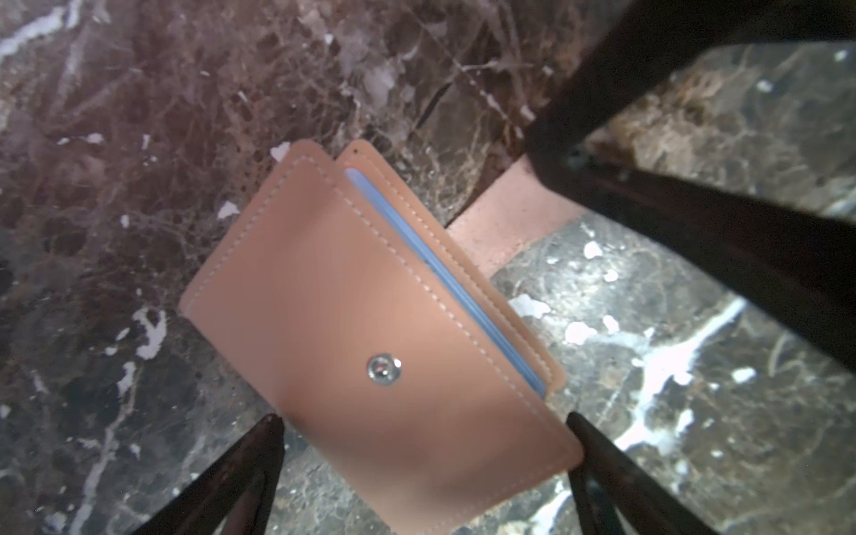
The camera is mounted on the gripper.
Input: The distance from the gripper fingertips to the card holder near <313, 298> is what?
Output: approx 5 centimeters
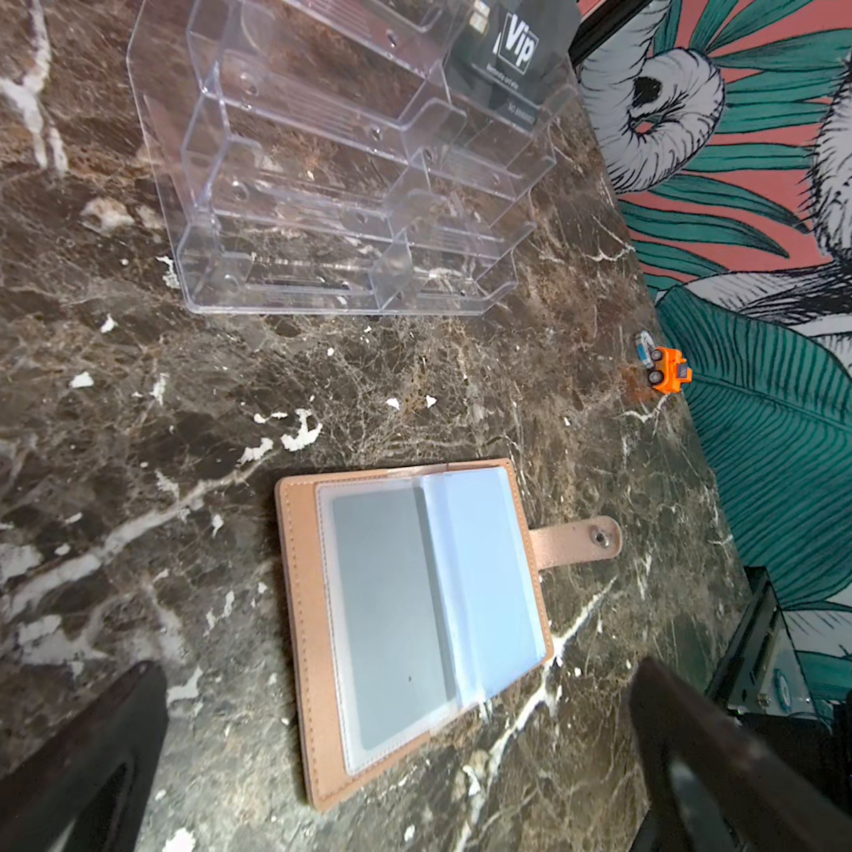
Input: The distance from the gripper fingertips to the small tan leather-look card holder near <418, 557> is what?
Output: approx 12 centimeters
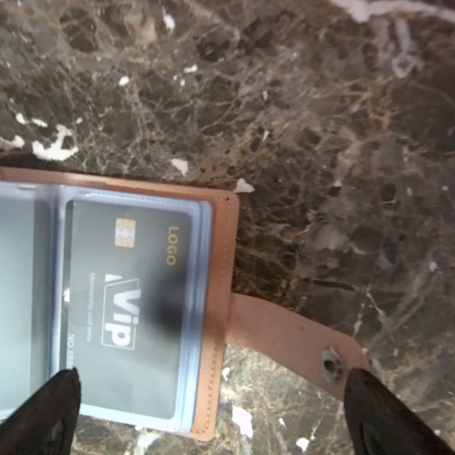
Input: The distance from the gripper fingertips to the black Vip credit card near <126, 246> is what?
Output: approx 6 centimeters
